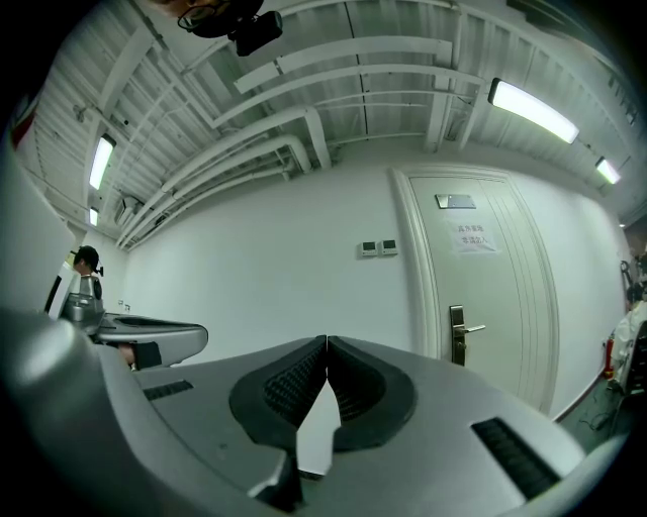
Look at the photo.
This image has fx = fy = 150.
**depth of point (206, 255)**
I'd estimate 1.22 m.

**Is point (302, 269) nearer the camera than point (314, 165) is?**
Yes.

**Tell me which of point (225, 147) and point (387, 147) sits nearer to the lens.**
Point (225, 147) sits closer.

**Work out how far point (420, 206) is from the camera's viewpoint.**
Roughly 0.89 m from the viewpoint.

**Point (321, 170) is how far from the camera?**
Its depth is about 1.23 m.

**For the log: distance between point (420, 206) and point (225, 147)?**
Close to 1.51 m.

